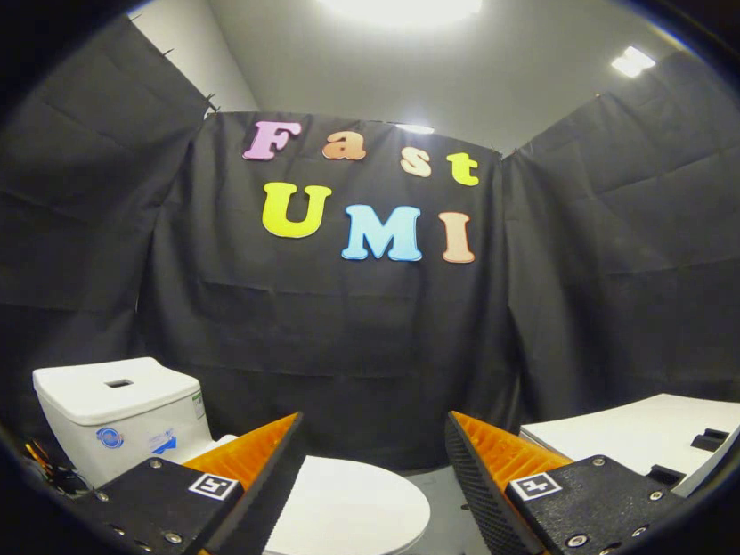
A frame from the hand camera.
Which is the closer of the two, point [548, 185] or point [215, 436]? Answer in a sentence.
Point [215, 436] is closer.
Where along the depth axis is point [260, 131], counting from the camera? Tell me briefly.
Roughly 139.0 cm.
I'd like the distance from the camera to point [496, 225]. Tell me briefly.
Around 140.2 cm.
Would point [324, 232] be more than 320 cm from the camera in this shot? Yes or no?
no
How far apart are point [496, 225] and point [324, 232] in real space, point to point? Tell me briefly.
Estimated: 87.0 cm.
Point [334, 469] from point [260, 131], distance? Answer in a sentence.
They're about 176.5 cm apart.
